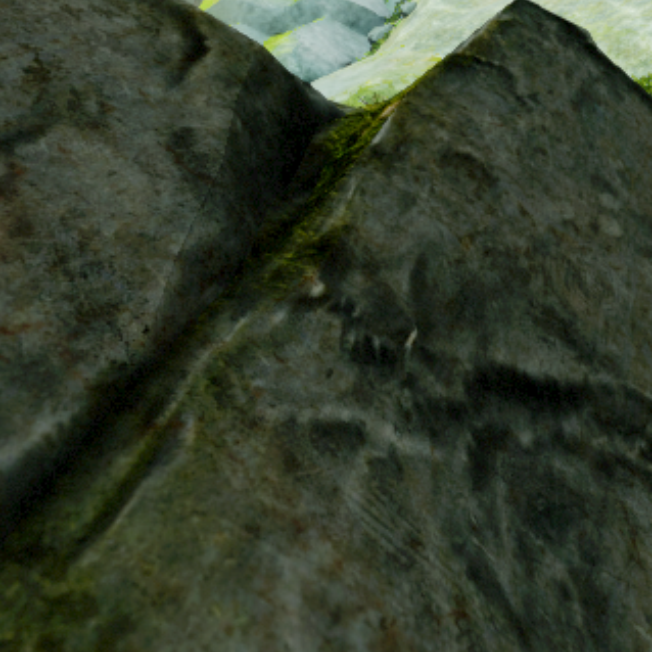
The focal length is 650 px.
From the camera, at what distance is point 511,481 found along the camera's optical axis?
1.14 metres

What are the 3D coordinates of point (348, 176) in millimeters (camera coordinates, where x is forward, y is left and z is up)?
(1323, -47, 312)

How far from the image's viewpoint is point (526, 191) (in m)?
1.51

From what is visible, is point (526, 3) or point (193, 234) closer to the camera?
point (193, 234)

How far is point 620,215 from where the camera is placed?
1.65 m

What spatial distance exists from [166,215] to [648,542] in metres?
1.02

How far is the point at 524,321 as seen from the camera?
1.33 meters

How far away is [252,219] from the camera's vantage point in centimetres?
122

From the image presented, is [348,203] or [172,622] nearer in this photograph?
[172,622]

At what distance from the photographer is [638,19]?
13245 mm

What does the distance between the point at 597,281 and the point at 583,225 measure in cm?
15

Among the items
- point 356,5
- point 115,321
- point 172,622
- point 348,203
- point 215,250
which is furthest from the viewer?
point 356,5

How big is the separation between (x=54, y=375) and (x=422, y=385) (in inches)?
23.1

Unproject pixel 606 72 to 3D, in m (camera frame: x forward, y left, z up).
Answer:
(1.96, -0.87, 0.79)

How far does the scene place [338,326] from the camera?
1076mm

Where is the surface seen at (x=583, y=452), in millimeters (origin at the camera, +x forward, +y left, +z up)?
(1283, -496, -237)

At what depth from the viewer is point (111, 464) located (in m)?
0.80

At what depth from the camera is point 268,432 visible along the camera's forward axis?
90cm

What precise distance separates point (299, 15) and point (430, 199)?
29.5 m

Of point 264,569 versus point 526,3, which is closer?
point 264,569

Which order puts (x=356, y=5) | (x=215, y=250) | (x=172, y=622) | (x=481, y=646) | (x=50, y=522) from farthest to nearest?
(x=356, y=5) → (x=215, y=250) → (x=481, y=646) → (x=50, y=522) → (x=172, y=622)

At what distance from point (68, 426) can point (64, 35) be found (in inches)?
30.2

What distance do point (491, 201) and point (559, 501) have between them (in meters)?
0.65
